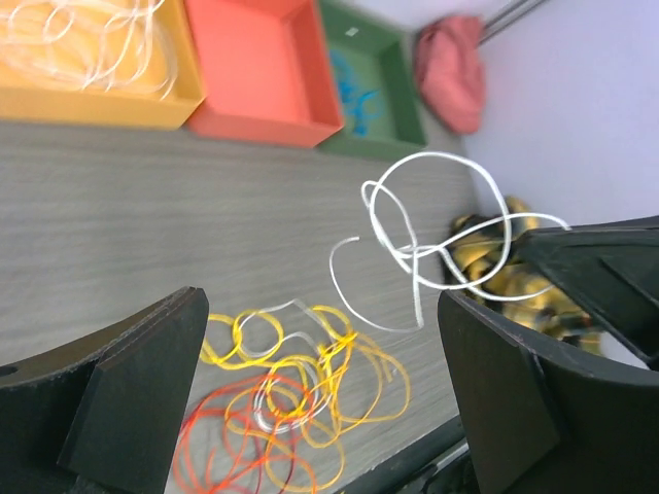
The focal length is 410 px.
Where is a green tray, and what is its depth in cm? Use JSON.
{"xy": [367, 46], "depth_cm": 65.2}
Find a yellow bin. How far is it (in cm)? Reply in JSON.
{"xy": [26, 100], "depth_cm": 30.8}
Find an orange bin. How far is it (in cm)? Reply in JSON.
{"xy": [266, 72], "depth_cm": 52.2}
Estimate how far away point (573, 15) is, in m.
0.713
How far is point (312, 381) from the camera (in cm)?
45.3
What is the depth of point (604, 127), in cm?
68.8
